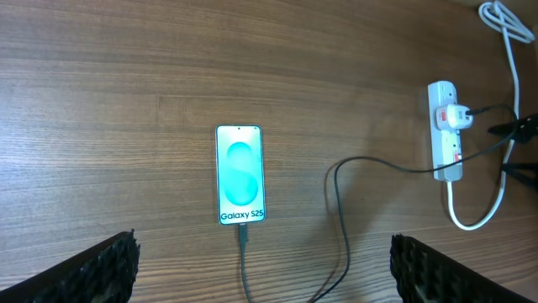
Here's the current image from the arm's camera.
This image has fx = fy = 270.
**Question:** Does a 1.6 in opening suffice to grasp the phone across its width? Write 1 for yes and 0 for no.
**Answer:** 0

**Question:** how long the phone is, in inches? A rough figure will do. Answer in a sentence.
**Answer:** Along its longest axis, the phone measures 6 in.

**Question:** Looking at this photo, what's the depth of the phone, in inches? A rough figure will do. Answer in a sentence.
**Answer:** From where the picture was taken, the phone is about 16 in away.

